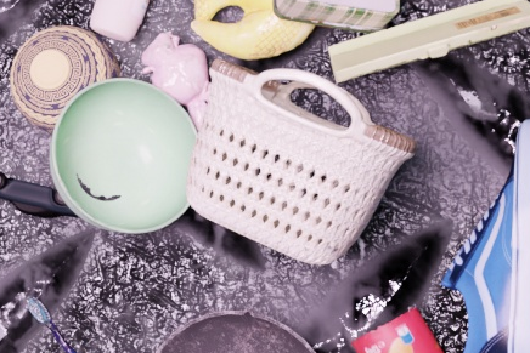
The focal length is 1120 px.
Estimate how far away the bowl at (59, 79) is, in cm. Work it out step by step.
Edges: (15, 106), (99, 38)
True size: about 10.8 cm
Size in pixels = sqrt((99 - 15)^2 + (106 - 38)^2) = 108 px
Distance = focal length * true size / size in pixels = 1120 * 10.8 / 108 = 112.0 cm
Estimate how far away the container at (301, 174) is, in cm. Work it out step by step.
Edges: (210, 65), (409, 158)
True size: about 19.2 cm
Size in pixels = sqrt((409 - 210)^2 + (158 - 65)^2) = 220 px
Distance = focal length * true size / size in pixels = 1120 * 19.2 / 220 = 97.7 cm
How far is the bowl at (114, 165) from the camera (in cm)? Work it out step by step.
Edges: (122, 78), (123, 233)
True size: about 14.9 cm
Size in pixels = sqrt((123 - 122)^2 + (233 - 78)^2) = 155 px
Distance = focal length * true size / size in pixels = 1120 * 14.9 / 155 = 107.7 cm
